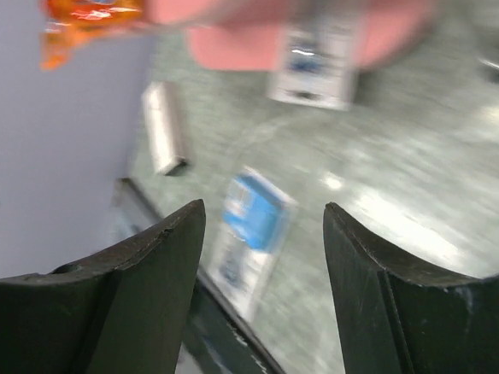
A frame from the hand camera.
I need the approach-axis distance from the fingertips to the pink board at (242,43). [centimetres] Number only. 32.7
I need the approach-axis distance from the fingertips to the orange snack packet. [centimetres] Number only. 18.5
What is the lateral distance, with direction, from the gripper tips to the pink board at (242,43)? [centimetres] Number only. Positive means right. -3.9
